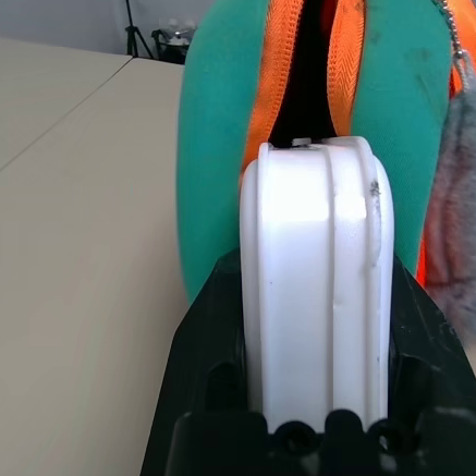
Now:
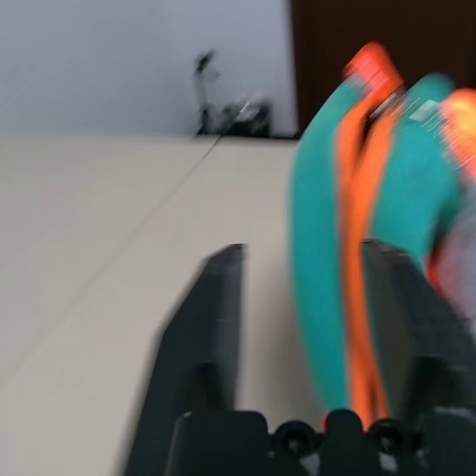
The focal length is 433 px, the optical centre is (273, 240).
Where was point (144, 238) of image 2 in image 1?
[29, 161]
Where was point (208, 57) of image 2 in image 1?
out of view
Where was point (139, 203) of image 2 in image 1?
[28, 119]
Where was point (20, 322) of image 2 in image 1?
out of view
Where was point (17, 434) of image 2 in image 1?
out of view
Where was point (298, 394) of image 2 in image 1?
hidden
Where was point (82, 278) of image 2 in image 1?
out of view
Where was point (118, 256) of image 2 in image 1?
out of view
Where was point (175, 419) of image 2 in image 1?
on the gripper
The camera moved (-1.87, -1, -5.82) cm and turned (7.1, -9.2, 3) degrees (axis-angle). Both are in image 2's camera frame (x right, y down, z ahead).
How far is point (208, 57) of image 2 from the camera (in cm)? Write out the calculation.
Same point in image 1: out of view, so can't triangulate
Depth by eye ≈ 232.1 cm
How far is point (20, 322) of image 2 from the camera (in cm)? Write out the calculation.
Same point in image 1: out of view, so can't triangulate
Depth by eye ≈ 43.2 cm
